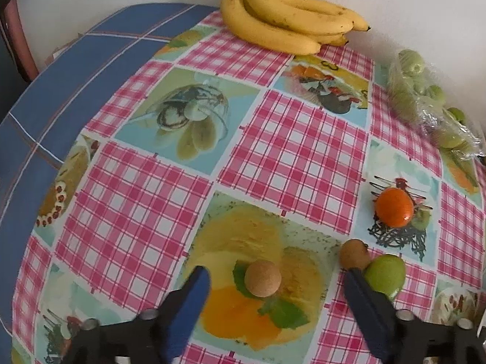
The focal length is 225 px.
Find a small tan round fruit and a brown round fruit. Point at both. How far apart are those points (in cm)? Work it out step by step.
Small tan round fruit: at (262, 278), depth: about 14.4 cm
Brown round fruit: at (354, 253), depth: about 16.2 cm
Offset in the image plane: about 7.0 cm
Depth offset = 16.2 - 14.4 = 1.8 cm
Total distance = sqrt(offset in the image plane^2 + depth offset^2) = sqrt(7.0^2 + 1.8^2) = 7.2 cm
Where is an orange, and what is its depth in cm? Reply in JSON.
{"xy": [394, 207], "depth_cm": 17.6}
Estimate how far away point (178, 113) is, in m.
0.193
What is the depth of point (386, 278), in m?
0.148
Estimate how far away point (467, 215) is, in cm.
23.3
